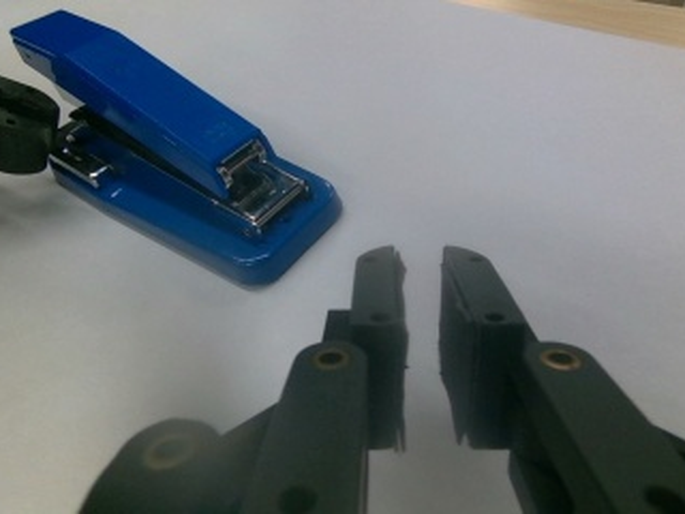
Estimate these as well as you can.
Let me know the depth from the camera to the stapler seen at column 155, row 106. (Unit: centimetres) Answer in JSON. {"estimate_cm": 15.8}
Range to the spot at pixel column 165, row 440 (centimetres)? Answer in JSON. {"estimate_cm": 6.2}
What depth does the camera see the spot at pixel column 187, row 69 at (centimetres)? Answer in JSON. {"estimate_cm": 27.1}
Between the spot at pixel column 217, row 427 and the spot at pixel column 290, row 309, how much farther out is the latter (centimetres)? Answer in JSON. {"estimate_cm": 2.2}
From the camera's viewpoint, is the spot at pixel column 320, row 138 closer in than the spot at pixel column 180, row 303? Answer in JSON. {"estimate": false}
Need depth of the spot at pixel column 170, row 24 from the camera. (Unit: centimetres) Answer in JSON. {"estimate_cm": 31.6}
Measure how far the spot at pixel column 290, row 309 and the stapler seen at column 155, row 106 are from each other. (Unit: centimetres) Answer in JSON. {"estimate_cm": 8.1}
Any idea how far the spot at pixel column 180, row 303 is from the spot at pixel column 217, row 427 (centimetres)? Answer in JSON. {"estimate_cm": 4.8}
